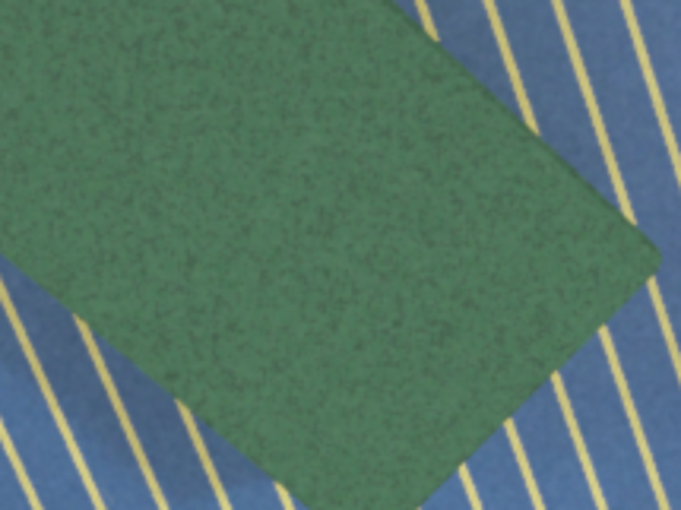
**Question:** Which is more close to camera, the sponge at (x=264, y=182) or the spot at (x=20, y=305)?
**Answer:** The sponge at (x=264, y=182)

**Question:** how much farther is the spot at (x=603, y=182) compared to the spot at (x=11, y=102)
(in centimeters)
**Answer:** Approx. 5.0 cm

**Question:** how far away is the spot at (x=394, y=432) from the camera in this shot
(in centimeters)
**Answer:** Approx. 22.5 cm

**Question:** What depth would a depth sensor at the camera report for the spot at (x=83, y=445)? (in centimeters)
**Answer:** Approx. 25.9 cm

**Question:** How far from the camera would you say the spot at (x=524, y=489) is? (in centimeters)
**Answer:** Approx. 27.0 cm

